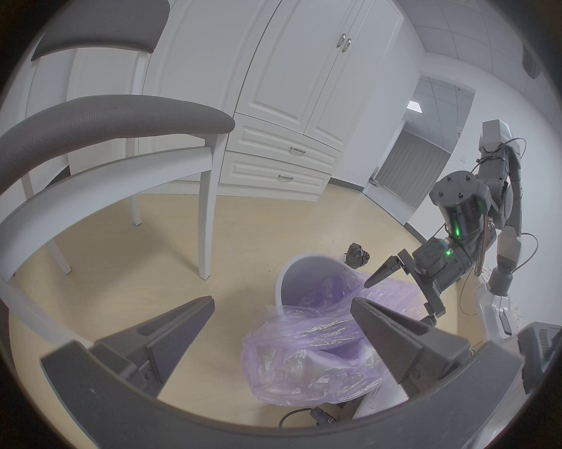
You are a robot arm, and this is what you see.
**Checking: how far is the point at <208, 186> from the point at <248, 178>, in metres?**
0.61 metres

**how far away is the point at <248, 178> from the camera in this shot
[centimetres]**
83 centimetres

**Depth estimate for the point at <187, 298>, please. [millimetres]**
362 millimetres

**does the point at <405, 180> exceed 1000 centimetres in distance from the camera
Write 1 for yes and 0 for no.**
0

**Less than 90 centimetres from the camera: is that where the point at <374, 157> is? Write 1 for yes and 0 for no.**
0

